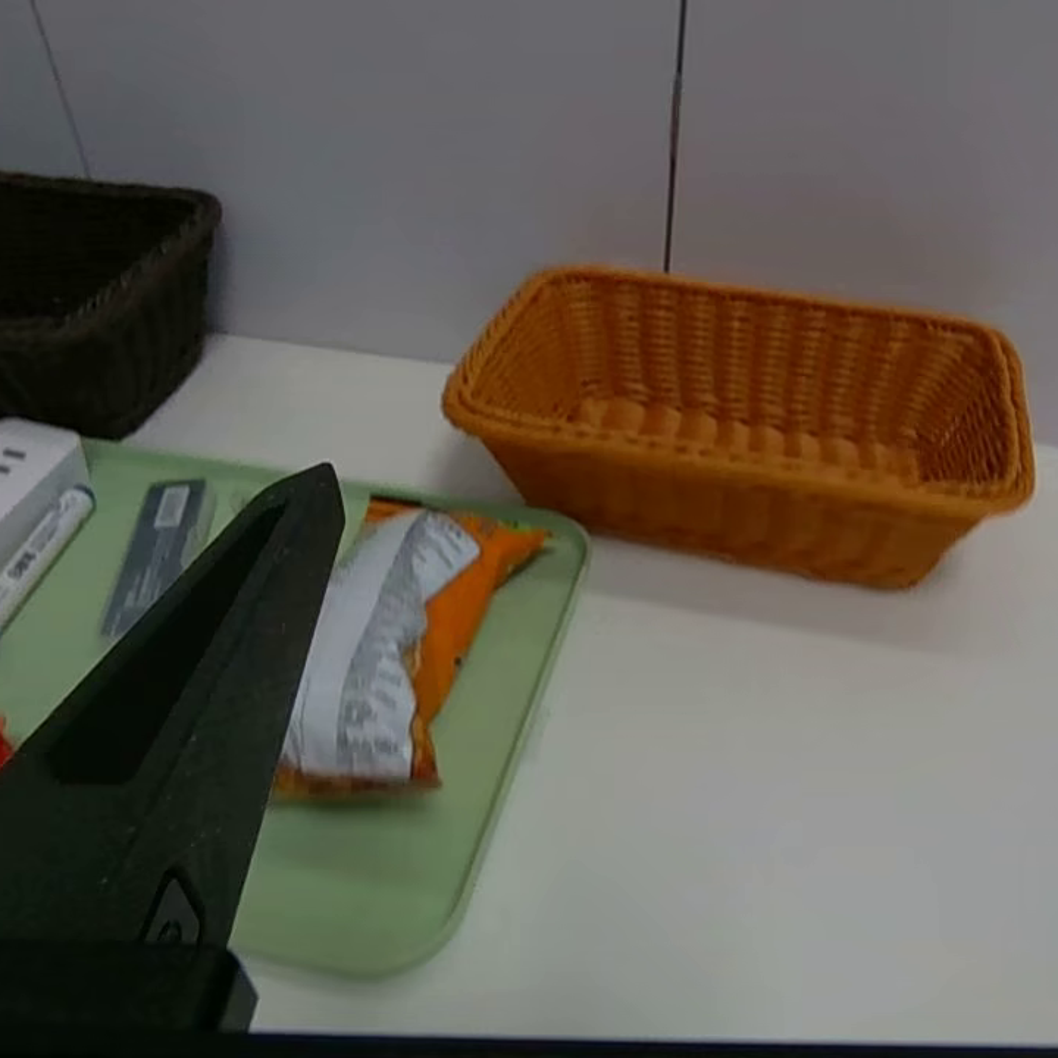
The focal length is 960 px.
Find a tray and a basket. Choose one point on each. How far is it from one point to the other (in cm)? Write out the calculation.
Tray: pixel (362, 872), depth ≈ 36.9 cm
Basket: pixel (781, 431), depth ≈ 61.2 cm
Difference in the image plane ≈ 28.3 cm
Depth difference = 61.2 - 36.9 = 24.3 cm
Total distance = sqrt(difference in the image plane^2 + depth difference^2) = sqrt(28.3^2 + 24.3^2) = 37.3 cm
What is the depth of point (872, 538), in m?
0.465
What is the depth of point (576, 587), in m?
0.498
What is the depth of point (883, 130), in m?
0.521
